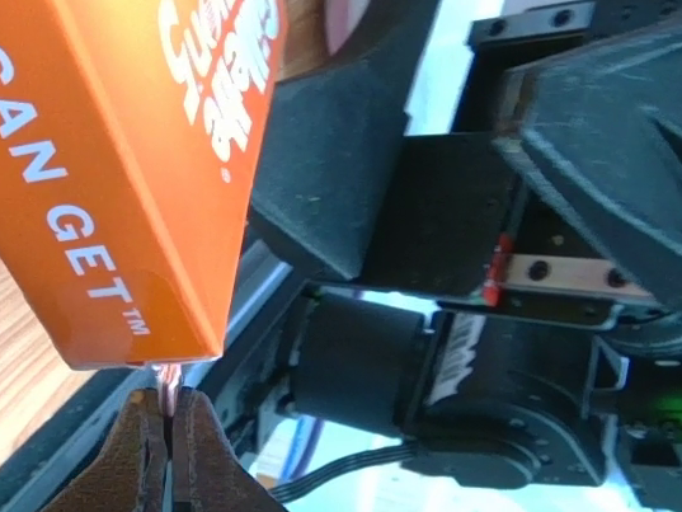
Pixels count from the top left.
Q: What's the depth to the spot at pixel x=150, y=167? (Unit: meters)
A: 0.103
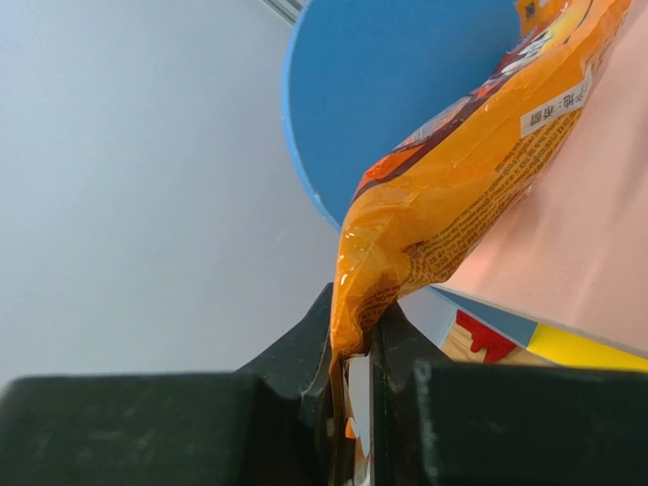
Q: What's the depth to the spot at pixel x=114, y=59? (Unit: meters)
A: 0.573
